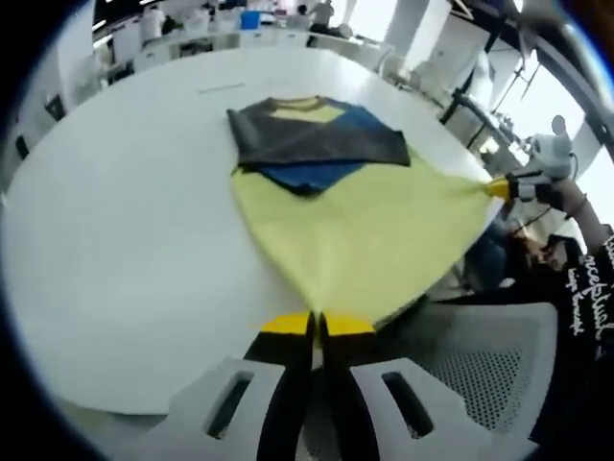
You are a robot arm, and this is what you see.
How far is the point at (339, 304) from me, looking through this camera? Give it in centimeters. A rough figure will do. 18 centimeters
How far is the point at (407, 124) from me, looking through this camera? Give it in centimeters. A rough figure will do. 46 centimeters
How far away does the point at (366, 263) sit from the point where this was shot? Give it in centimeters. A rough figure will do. 21 centimeters
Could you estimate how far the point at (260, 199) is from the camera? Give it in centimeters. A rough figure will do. 24 centimeters
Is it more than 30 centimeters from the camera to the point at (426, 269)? no
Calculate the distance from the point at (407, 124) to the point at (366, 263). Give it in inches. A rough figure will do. 18 inches
